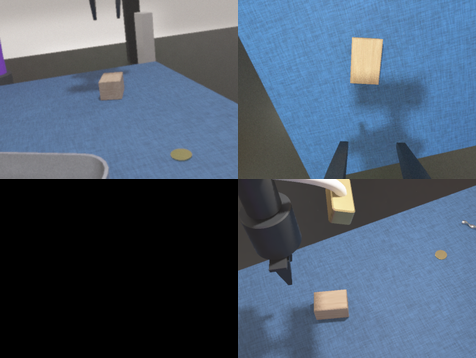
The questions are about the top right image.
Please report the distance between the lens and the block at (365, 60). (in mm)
198 millimeters

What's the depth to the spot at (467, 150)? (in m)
1.046 meters

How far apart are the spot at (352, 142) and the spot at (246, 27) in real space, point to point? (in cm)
23.7 centimeters

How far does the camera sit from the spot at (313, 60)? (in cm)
23.2 centimeters

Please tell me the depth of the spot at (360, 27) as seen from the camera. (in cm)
21.7 centimeters

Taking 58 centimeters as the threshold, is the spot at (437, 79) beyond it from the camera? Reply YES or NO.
NO

